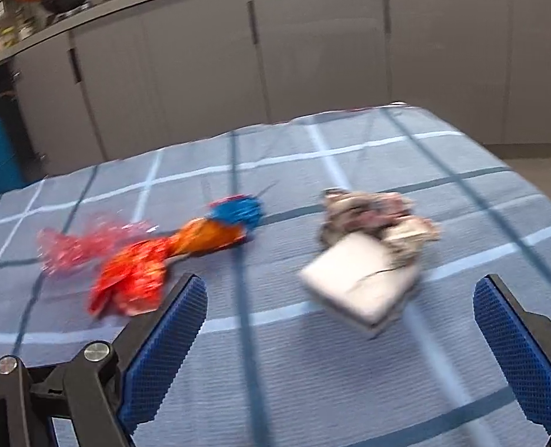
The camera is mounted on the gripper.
Depth to pixel (278, 57), please. 110.4 cm.
If I'm looking through this camera, how far away is pixel (228, 436)? 17.1 cm.
Identify whichever of pixel (191, 237) and pixel (287, 80) lies farther from the camera. Pixel (287, 80).
How far away from the viewer does pixel (254, 244) sit? 29.7 cm.
camera distance: pixel (293, 417) less than pixel (27, 172)? Yes.
Distance from pixel (191, 237) to pixel (254, 244)? 5.2 cm.
